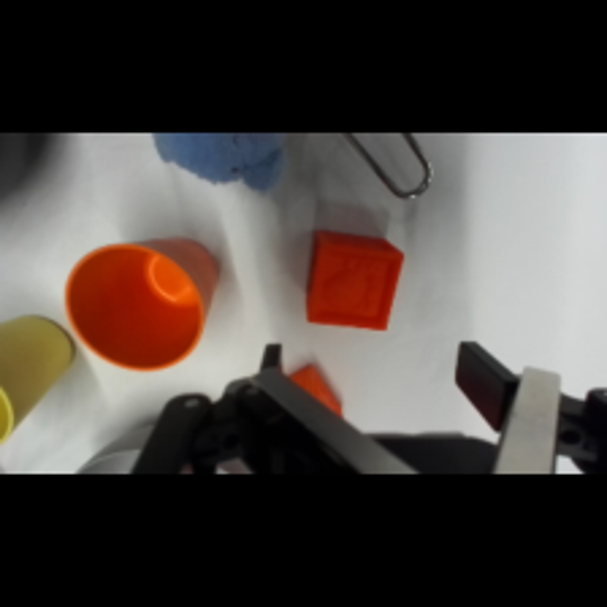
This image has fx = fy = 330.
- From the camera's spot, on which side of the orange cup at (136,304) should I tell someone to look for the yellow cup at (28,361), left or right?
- Left
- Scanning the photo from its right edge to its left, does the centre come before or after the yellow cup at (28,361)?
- Before
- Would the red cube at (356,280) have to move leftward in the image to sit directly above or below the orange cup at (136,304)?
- Yes
